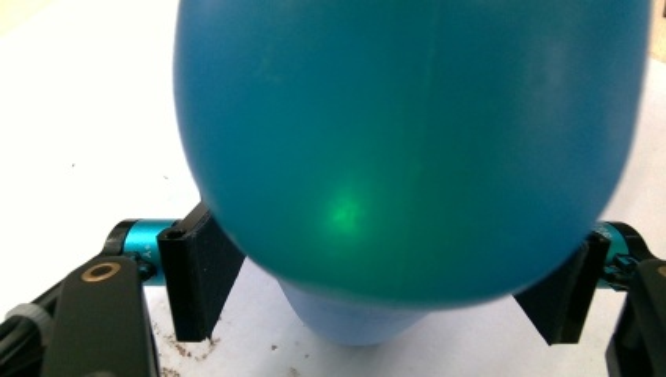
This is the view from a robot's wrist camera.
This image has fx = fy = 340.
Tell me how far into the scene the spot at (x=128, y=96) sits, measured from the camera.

23.7 cm

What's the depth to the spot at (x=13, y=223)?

19.6 cm

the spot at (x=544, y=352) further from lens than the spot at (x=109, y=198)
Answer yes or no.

no

